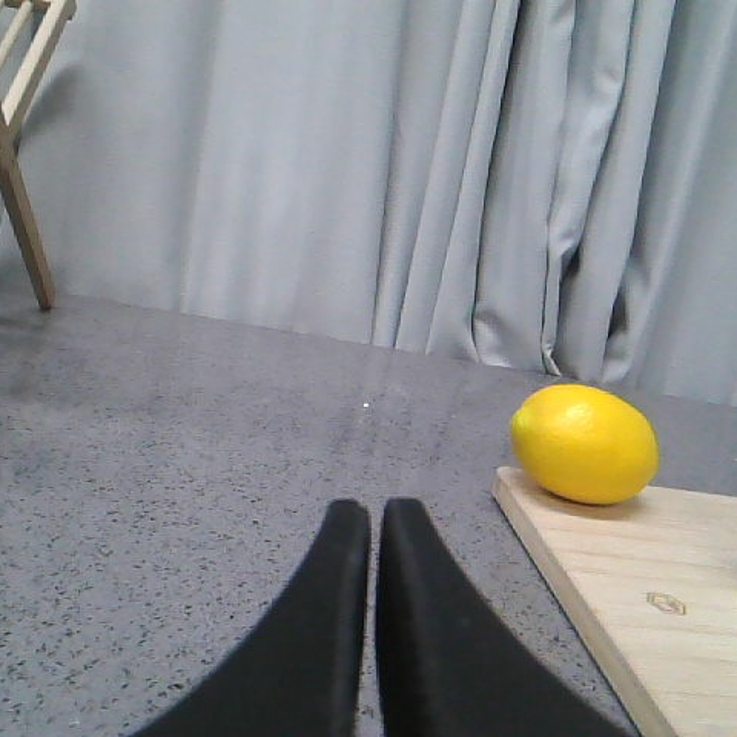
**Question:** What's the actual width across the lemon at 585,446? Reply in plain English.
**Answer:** Roughly 8.2 cm.

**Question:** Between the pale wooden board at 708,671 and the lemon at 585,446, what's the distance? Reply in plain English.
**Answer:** It comes to 12.7 cm.

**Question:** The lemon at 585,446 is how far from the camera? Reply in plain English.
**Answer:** I'd say 39.7 cm.

